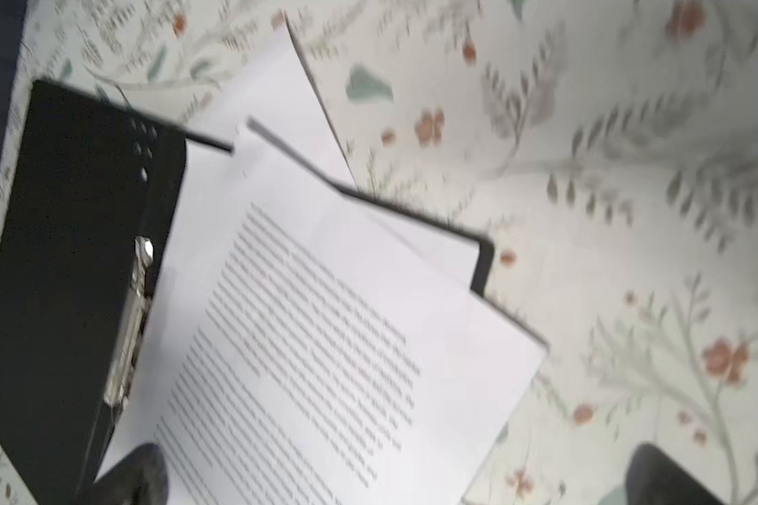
[request] If the image were displayed upside down on a monitor, which of the black-lined folder near 99,171 or the metal clip near 136,299 would a viewer see further down the screen?
[reply] The black-lined folder.
[request] Which half of the photo would you search to find the black-lined folder near 99,171, right or left?
[reply] Left.
[request] If rows were numbered upward starting from the bottom edge, which of the black-lined folder near 99,171 or the metal clip near 136,299 would be in a higher-numbered row?
[reply] The black-lined folder.
[request] Turn this picture through a half turn: is the metal clip near 136,299 then on the right or left of it?
[reply] Right.
[request] Which of the gripper's sides, right or left, faces away from the metal clip near 136,299 from the wrist camera's view?
[reply] Right.
